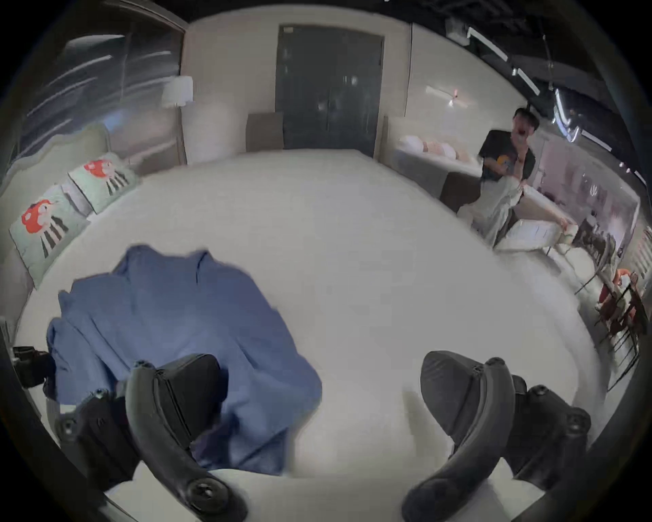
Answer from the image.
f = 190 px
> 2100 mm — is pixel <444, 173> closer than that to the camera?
Yes
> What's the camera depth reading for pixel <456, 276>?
Close to 257 mm.
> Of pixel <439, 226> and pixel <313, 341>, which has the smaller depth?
Pixel <313, 341>, I think.
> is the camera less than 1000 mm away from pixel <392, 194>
Yes
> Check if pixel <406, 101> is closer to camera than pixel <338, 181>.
No
